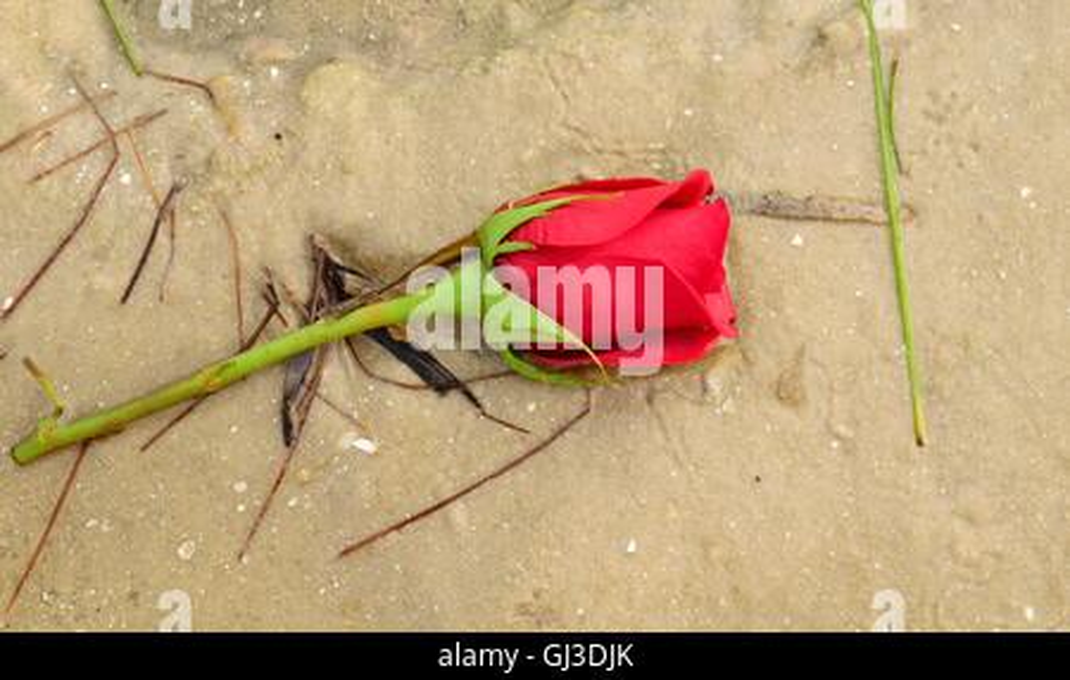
Prompt: Give the true size of the broken stem piece near <222, 374> along its longest axis.
Response: 0.10 m

Prompt: Quick question, how long is the dark stick near <296, 395>?
Response: 0.07 m

Prompt: What's the span of the brown pine needle near <471, 486> along its longest direction?
Response: 0.07 m

Prompt: Along the viewing direction, how far away is the rose bud?
Response: 0.40 m

Prompt: Estimate the distance from the camera to the broken stem piece near <222, 374>.
Response: 0.44 m

Prompt: depth of the brown pine needle near <471, 486>
Response: 0.45 m

Prompt: Depth reading at the dark stick near <296, 395>?
Response: 0.46 m

